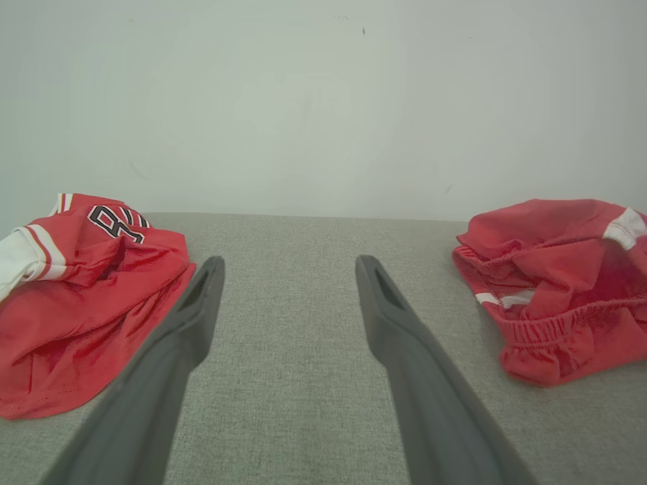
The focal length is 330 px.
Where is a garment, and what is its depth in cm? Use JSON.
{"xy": [53, 345], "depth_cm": 22.9}
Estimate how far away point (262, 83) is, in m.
0.55
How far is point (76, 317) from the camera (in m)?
0.25
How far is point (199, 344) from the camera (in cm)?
8.5
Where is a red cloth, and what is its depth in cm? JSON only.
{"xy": [596, 307], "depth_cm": 21.3}
